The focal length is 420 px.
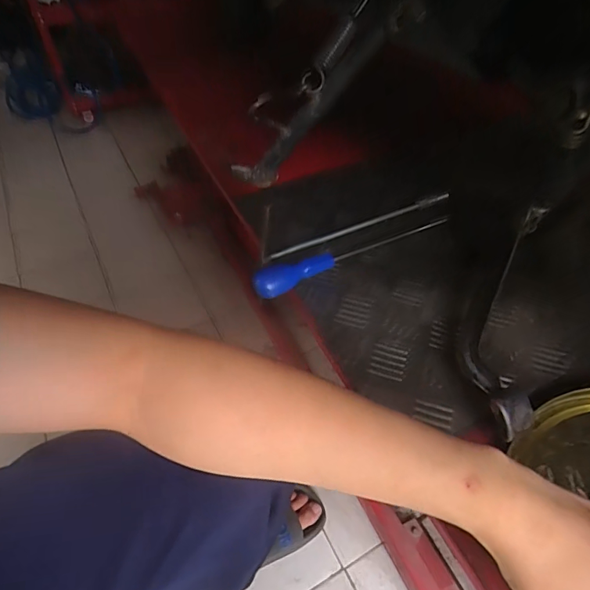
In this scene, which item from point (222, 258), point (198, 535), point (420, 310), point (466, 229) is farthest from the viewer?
point (222, 258)

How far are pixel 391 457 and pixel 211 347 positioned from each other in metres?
0.131

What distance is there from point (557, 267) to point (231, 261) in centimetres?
80.4

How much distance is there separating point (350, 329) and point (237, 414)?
0.203m

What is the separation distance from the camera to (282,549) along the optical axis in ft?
2.189

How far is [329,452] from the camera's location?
0.815ft

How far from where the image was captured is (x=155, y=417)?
25.6cm

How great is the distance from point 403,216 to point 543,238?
0.517 ft

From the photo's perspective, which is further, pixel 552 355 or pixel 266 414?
pixel 552 355

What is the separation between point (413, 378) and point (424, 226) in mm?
212

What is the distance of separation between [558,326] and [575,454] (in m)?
0.140

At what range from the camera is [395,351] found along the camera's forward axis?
0.410 meters

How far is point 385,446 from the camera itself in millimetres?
247

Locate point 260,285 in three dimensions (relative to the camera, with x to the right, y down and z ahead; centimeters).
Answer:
(-3.5, -0.9, 42.4)

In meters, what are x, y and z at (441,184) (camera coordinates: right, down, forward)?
(0.189, -0.142, 0.544)

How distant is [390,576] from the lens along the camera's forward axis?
2.207 ft

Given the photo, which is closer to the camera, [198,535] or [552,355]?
[198,535]

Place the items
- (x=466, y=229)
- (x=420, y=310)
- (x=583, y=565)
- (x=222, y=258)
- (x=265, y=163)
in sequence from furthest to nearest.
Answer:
(x=222, y=258), (x=466, y=229), (x=420, y=310), (x=265, y=163), (x=583, y=565)

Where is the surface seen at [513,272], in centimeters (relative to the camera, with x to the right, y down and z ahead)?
(23.8, -2.4, 46.0)

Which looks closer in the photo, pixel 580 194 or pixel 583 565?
pixel 583 565

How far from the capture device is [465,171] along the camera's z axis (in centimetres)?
52.9

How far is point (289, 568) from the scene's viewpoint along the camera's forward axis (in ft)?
2.242

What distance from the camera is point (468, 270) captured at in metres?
0.475
